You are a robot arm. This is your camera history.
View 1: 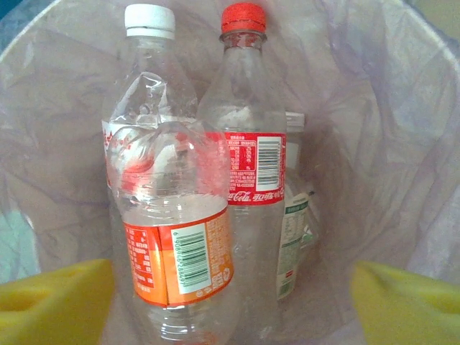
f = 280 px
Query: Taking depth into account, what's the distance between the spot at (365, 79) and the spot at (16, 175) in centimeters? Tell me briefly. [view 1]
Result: Looks like 25.6 centimetres.
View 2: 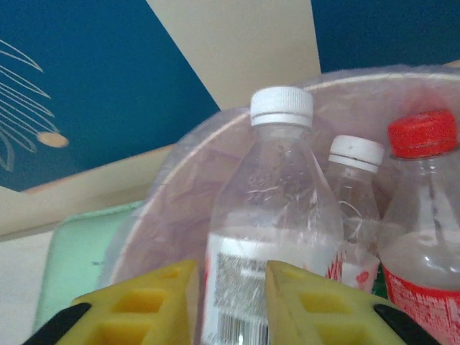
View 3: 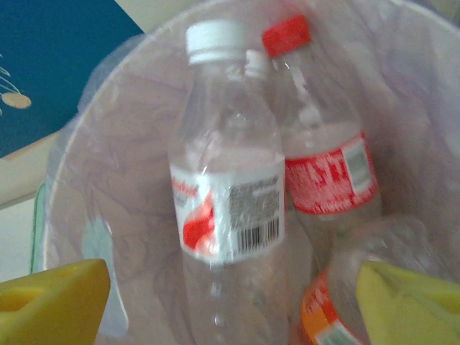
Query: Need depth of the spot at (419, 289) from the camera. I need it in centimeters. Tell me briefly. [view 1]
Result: Maybe 7.1 centimetres.
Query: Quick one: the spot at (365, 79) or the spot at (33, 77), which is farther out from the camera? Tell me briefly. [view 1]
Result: My answer is the spot at (365, 79).
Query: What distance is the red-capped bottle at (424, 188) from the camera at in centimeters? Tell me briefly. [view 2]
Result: Roughly 14.8 centimetres from the viewpoint.
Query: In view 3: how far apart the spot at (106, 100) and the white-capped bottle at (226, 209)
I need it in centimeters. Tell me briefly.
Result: It's about 12.9 centimetres.
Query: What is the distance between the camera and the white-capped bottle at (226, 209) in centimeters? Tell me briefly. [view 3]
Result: 14.7 centimetres or so.
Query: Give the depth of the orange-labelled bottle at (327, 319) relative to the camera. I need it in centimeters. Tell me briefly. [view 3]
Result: It's roughly 15.5 centimetres from the lens.
